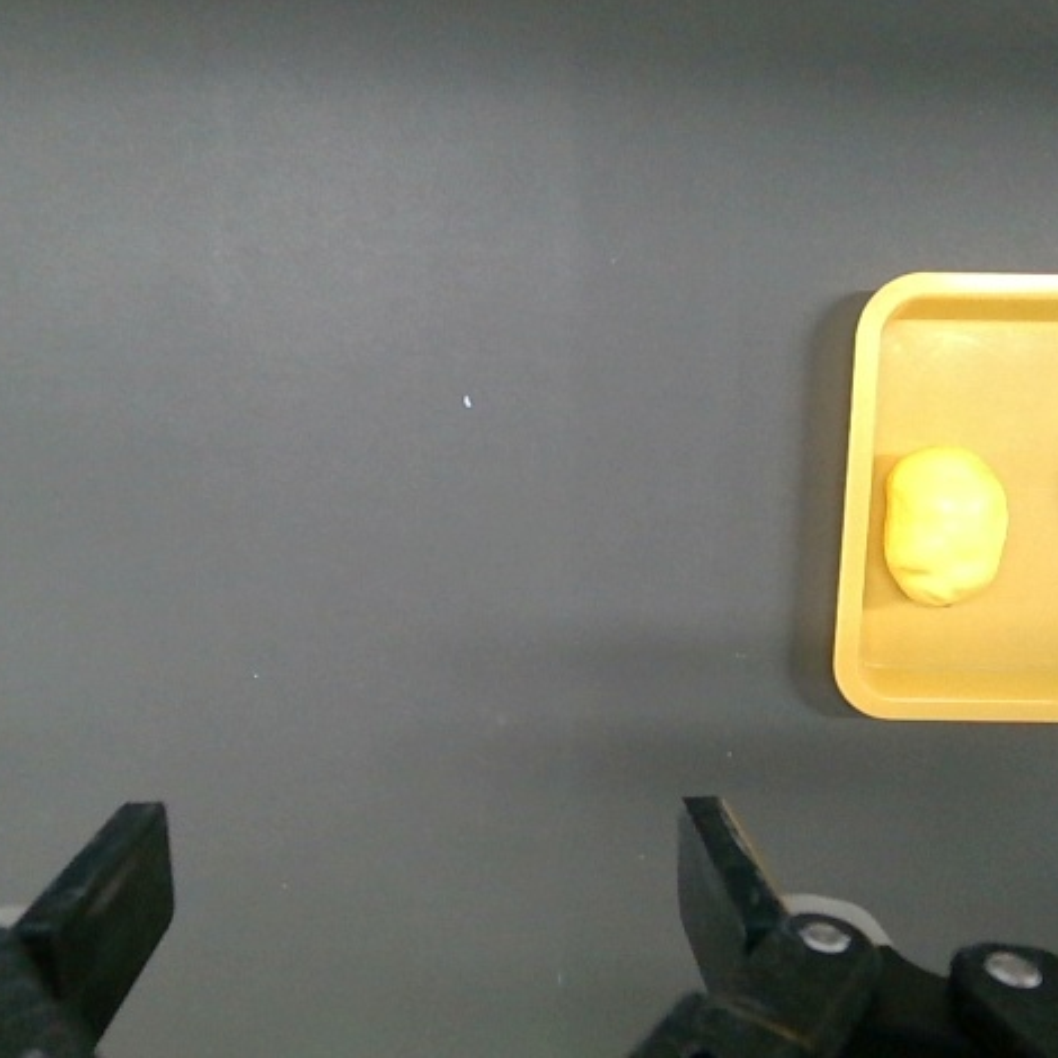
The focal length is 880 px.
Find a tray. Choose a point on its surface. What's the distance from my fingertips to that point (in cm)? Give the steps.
Where the fingertips would meet: at (427, 857), depth ≈ 16.4 cm
Tray: at (1047, 372), depth ≈ 52.2 cm
Forward = object depth - fingertip depth = 52.2 - 16.4 = 35.8 cm
Right of the fingertips ≈ 35.2 cm
Down from the fingertips ≈ -15.6 cm
Distance = √(forward² + right² + down²) = √(35.8² + 35.2² + (-15.6)²) = 52.6 cm
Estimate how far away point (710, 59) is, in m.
0.51
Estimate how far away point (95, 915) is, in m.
0.12
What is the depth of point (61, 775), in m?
0.57
